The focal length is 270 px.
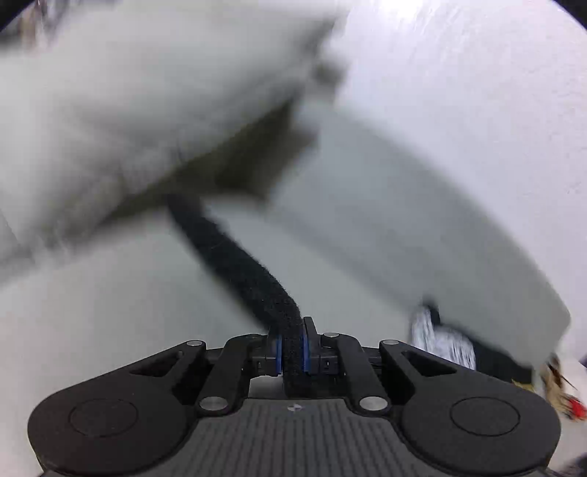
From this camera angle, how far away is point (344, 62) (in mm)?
539

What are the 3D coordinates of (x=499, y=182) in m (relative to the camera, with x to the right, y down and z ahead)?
(0.484, -0.170, 0.503)

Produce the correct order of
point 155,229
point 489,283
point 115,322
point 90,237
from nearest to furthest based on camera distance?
point 115,322 → point 90,237 → point 155,229 → point 489,283

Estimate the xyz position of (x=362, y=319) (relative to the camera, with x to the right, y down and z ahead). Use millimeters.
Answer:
(97, 97, 385)

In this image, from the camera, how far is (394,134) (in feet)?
1.619

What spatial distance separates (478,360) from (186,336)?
0.531m

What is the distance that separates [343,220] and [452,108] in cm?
38.3

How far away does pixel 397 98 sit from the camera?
0.532m

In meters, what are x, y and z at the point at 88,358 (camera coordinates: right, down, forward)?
(-0.158, 0.080, 0.153)

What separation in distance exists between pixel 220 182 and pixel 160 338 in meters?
0.350

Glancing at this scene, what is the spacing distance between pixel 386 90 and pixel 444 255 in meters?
0.398

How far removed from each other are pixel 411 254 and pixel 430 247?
4.3cm

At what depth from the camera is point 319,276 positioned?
1.358 ft

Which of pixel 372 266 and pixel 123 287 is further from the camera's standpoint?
pixel 372 266

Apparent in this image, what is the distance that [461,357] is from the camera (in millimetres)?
414

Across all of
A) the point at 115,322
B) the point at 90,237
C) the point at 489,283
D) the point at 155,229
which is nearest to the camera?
the point at 115,322

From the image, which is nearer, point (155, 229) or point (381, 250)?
point (155, 229)

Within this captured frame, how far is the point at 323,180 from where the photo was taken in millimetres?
523

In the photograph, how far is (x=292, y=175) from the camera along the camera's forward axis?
1.746ft

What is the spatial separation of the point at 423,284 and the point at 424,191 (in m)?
0.186

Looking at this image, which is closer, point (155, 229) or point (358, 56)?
point (155, 229)

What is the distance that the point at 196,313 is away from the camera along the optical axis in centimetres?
24.7

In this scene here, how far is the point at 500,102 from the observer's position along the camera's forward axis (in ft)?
1.411
